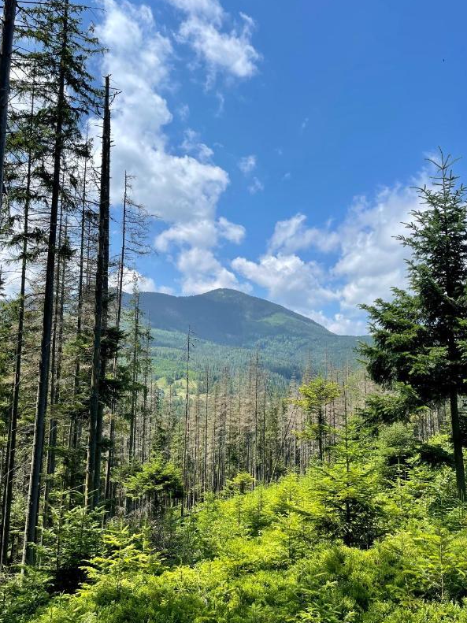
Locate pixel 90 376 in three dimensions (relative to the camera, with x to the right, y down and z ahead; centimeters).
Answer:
(-586, 267, 1443)

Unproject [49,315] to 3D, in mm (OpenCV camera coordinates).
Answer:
(-5532, 127, 10564)

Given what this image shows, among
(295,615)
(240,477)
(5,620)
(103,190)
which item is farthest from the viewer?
(240,477)

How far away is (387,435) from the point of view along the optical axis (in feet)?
65.1

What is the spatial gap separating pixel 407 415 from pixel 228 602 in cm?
808

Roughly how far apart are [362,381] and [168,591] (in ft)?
209

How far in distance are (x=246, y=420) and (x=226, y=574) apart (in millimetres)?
43698

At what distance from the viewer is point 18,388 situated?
48.5 feet

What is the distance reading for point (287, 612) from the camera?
5.82 m

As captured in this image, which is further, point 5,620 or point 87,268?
point 87,268

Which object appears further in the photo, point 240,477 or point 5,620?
point 240,477

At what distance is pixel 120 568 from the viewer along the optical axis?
6.98 m

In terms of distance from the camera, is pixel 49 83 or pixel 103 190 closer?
pixel 49 83

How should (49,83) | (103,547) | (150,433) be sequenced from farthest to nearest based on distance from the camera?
1. (150,433)
2. (49,83)
3. (103,547)

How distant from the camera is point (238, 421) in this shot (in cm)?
5366

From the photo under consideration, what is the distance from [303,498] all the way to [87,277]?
1149 cm

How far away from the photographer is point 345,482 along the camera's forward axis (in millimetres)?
7475

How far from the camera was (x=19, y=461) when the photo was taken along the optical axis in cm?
1598

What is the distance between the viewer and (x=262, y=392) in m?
52.5

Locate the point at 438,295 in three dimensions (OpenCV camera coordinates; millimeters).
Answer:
(6641, -501, 11120)

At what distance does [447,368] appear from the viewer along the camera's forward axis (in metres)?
10.5

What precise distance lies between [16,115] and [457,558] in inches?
528

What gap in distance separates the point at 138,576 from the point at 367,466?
30.1 ft
